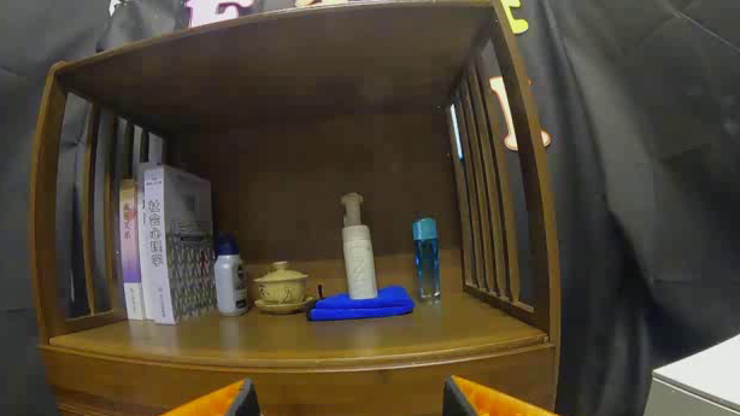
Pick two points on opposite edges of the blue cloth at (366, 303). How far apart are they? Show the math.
Physical size ≈ 13.1 cm
Edges: (312, 308), (411, 299)
Size in pixels = sqrt((411 - 312)^2 + (308 - 299)^2) = 99 px
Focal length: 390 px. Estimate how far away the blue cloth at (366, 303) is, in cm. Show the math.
Depth = focal length * physical size / size in pixels = 390 * 13.1 / 99 = 51.6 cm
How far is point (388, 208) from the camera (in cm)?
67.6
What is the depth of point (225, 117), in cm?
63.9
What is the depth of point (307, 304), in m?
0.565
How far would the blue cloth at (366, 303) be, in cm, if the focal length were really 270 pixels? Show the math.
Depth = focal length * physical size / size in pixels = 270 * 13.1 / 99 = 35.7 cm
